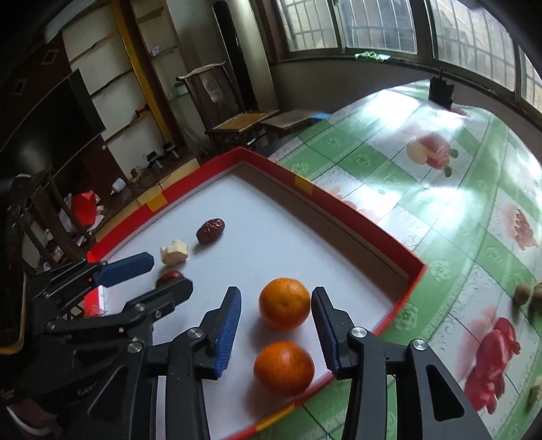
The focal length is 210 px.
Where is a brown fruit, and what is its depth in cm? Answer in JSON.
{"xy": [211, 229], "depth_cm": 19.0}
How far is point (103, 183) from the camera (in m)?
1.373
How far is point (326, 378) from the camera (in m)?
0.090
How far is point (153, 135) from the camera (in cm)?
147.9
